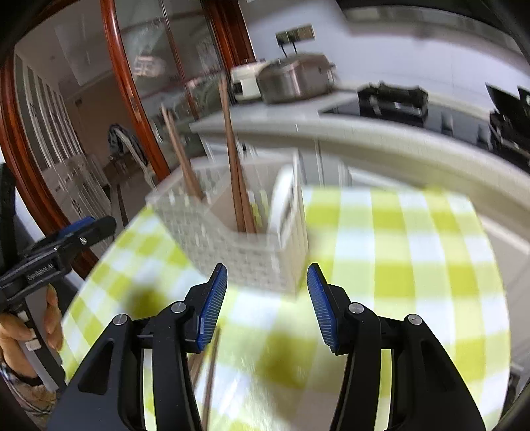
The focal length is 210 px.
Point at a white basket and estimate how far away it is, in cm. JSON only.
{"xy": [264, 261], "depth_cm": 19.0}
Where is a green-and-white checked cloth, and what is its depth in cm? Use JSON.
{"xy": [407, 252], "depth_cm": 23.6}
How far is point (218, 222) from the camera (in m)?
0.172
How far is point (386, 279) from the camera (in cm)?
21.8
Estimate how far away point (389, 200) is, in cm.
32.1
